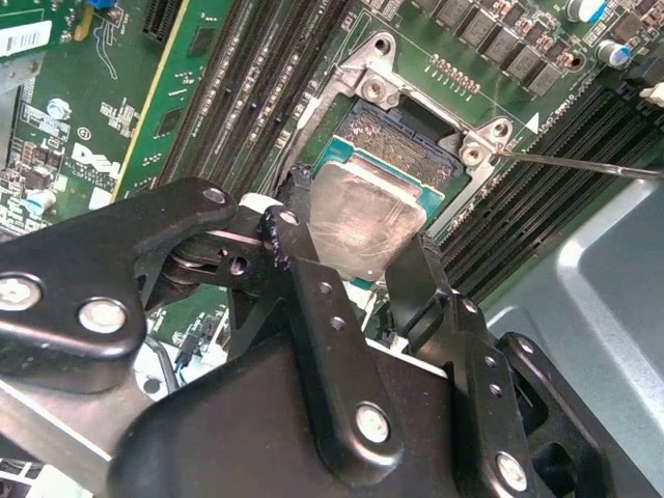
Looking through the camera, the spot at (655, 285) is about 14.9 centimeters away.
Looking at the spot at (234, 51) and the spot at (535, 454), the camera sits closer to the spot at (535, 454).
The spot at (146, 287) appears at a camera distance of 8.6 centimeters.
Looking through the camera, the spot at (570, 388) is about 10.3 centimeters away.
From the spot at (187, 15) to the spot at (430, 146) it is 9.4 centimeters.
Comparing the spot at (430, 146) with the spot at (187, 15), the nearer to the camera is the spot at (187, 15).
The vector from the spot at (570, 388) to the spot at (655, 285) has a length of 7.8 centimeters.
Straight-line distance, the spot at (234, 51) to the spot at (535, 454): 15.0 centimeters.
